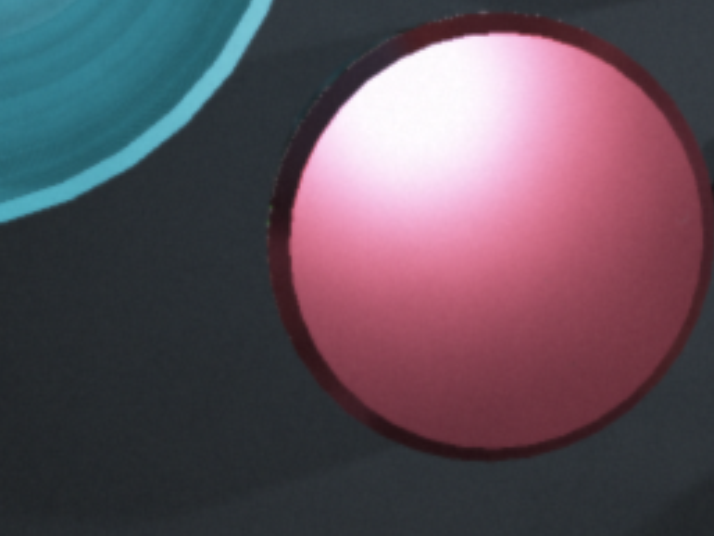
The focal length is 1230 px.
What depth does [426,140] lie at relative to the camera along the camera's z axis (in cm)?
22.1

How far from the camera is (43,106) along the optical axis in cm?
23.3

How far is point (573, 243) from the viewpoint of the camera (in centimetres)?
22.6

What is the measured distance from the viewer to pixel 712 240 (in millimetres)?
231

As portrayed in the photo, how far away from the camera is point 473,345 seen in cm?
22.8

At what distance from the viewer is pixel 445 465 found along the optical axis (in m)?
0.268

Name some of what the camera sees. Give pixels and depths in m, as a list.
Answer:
- can (490, 234): 0.224 m
